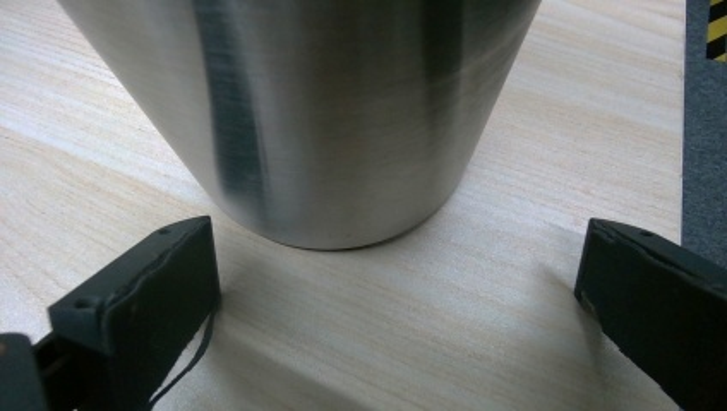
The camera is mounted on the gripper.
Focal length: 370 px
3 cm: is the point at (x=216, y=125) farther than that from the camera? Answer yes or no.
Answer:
Yes
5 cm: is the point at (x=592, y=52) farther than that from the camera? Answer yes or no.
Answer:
Yes
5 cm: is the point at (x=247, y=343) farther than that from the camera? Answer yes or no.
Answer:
Yes
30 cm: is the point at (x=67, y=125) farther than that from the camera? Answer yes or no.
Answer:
No
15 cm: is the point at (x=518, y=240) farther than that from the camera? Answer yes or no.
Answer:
No
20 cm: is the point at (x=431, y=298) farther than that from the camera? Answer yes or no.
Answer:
No
